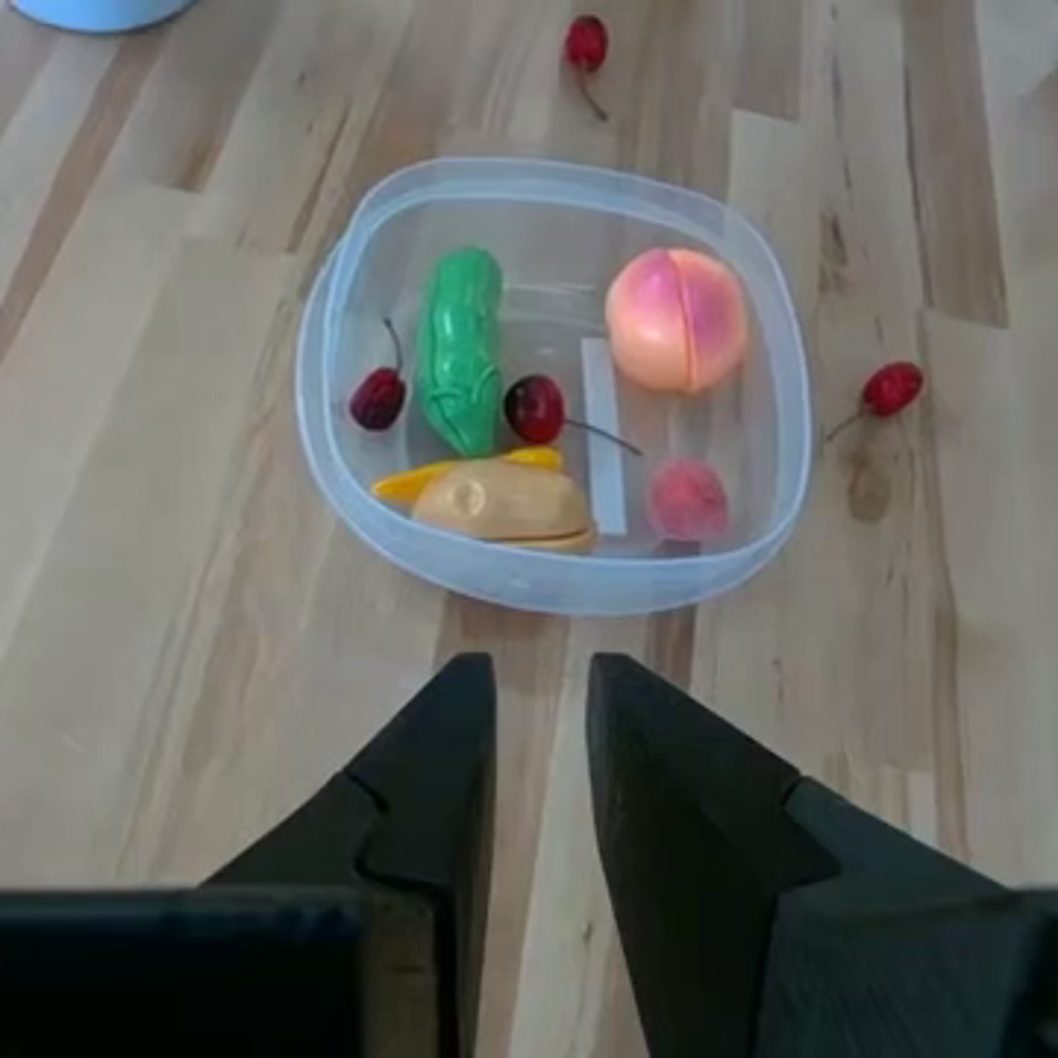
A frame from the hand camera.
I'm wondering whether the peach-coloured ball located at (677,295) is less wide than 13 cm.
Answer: Yes
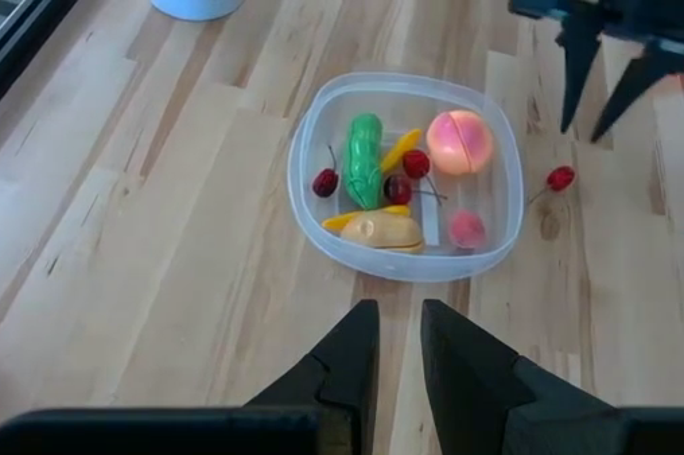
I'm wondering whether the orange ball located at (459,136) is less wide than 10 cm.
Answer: Yes
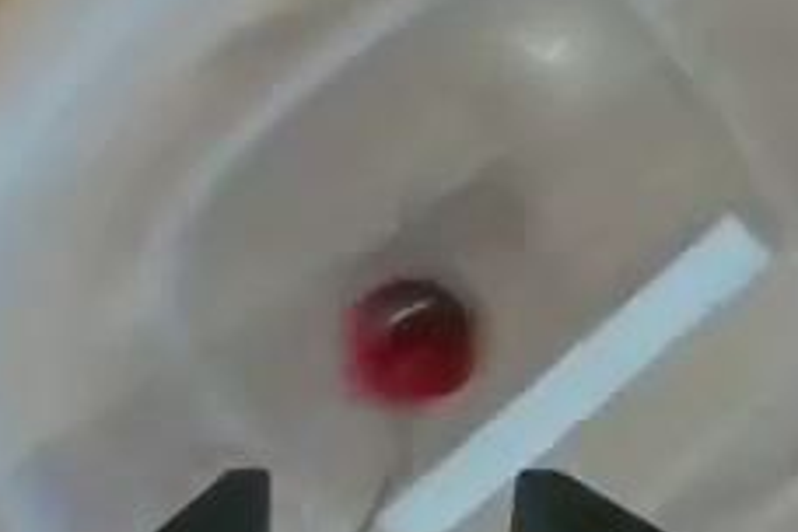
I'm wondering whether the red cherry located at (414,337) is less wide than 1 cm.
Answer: No
